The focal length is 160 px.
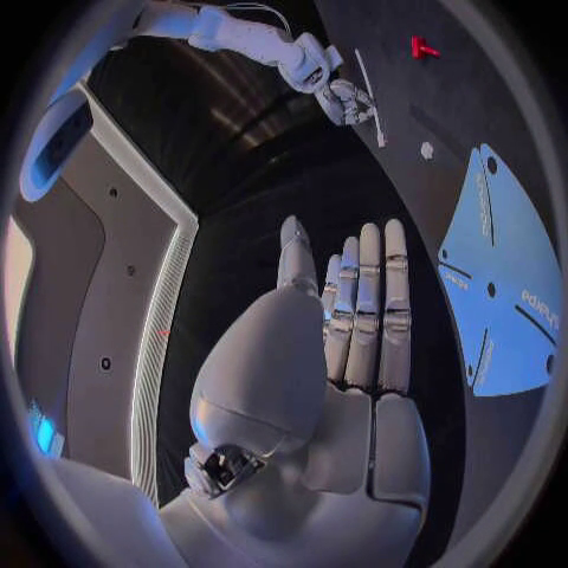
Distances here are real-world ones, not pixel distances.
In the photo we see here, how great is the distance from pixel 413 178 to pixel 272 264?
66.7cm

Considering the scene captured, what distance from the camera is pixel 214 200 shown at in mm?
1421

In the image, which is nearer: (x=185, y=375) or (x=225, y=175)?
(x=185, y=375)

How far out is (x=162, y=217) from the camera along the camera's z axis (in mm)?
1122

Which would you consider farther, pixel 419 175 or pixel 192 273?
pixel 192 273

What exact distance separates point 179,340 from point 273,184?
111.5 centimetres

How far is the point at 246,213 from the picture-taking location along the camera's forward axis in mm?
1069

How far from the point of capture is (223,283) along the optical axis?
3.056 ft

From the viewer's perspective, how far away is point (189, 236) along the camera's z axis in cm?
131.2

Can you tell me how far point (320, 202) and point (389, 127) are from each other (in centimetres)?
55.9

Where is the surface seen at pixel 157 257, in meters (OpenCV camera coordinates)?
(-1.099, -0.182, 1.079)

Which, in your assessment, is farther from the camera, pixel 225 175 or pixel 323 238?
pixel 225 175

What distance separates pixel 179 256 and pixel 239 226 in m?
0.653

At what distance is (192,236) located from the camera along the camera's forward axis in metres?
1.331

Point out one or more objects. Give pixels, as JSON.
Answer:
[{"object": "red pin", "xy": [420, 49]}, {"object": "stick", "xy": [376, 116]}]

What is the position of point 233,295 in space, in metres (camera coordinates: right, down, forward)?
(-0.305, 0.048, 0.855)

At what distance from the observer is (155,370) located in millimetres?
931

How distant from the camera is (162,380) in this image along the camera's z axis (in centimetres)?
93.6
